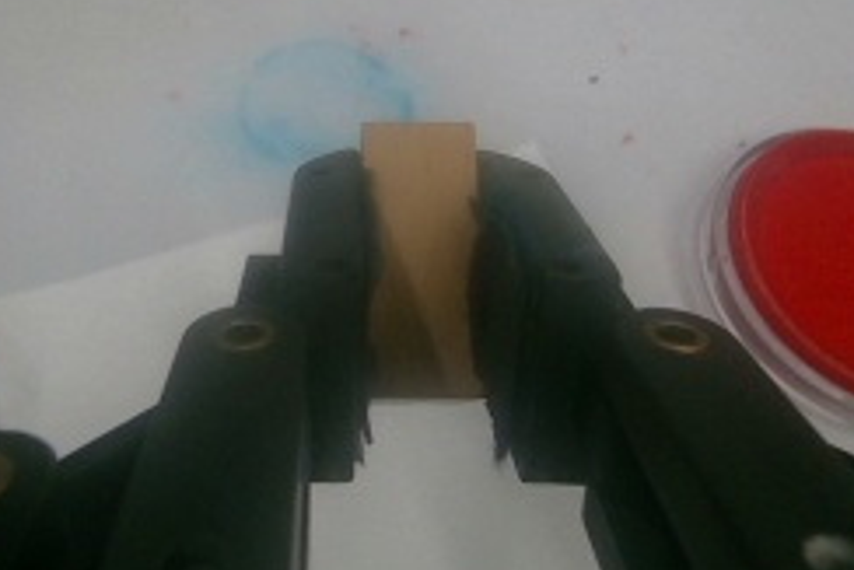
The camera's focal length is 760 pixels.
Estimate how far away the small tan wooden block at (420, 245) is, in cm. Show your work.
True size: about 3.6 cm
Opposite edges: (419, 123), (423, 396)
Apparent size = sqrt((423 - 419)^2 + (396 - 123)^2) = 273 px
Depth = focal length * true size / apparent size = 760 * 3.6 / 273 = 10.0 cm
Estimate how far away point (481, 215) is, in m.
0.098
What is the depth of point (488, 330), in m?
0.092
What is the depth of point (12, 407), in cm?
16.8
